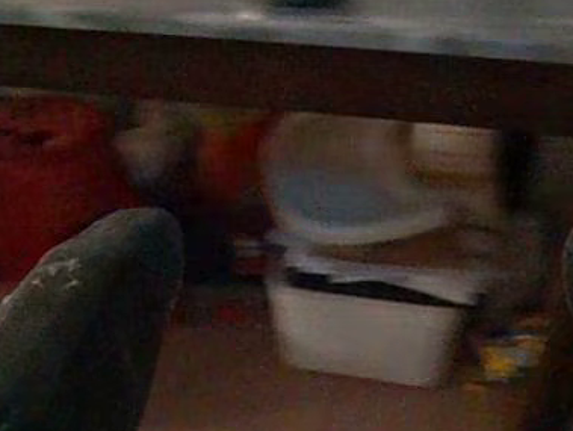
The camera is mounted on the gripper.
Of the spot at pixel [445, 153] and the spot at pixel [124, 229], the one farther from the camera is the spot at pixel [445, 153].
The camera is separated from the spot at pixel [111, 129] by 0.934 m.
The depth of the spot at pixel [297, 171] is 1.057 m.
